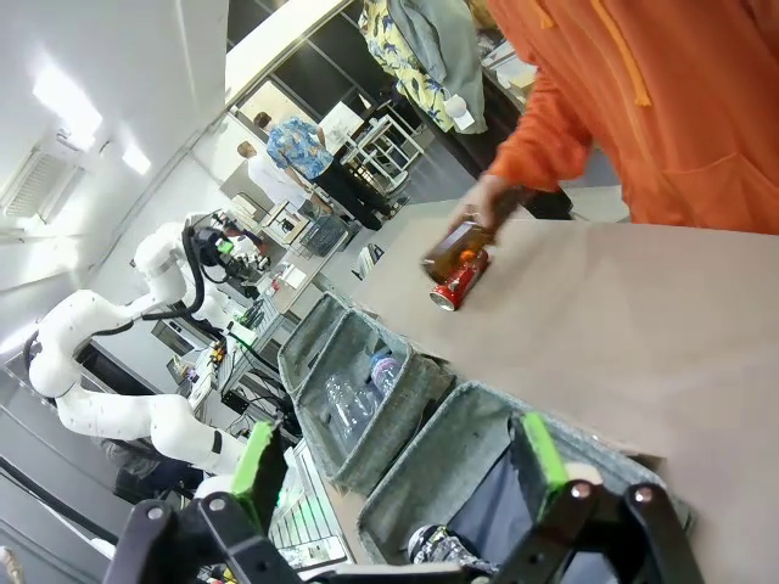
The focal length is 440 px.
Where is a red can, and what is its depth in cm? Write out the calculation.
Position in the image: (447, 295)
Opposite edges: (439, 304), (488, 255)
Apparent size = √((488 − 439)² + (304 − 255)²) = 69 px
Physical size ≈ 12.4 cm
Depth = focal length × physical size ÷ apparent size = 440 × 12.4 ÷ 69 = 79.1 cm
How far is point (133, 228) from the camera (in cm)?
495.0
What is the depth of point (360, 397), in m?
0.794
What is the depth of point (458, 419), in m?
0.478
